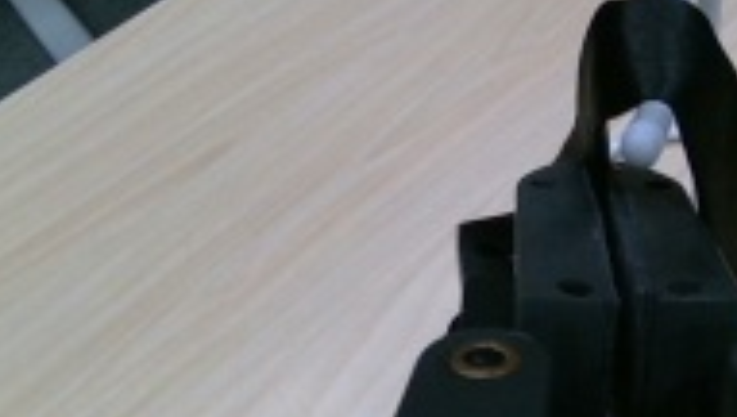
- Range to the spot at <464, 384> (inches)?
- roughly 2.8 in
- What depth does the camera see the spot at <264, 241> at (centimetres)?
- roughly 34.3 cm
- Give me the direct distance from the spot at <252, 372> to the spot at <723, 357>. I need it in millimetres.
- roughly 246 mm
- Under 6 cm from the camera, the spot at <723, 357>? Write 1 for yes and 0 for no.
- 0
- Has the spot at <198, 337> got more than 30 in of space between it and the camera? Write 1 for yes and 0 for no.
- 0
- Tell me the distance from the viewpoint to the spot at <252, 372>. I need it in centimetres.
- roughly 31.0 cm
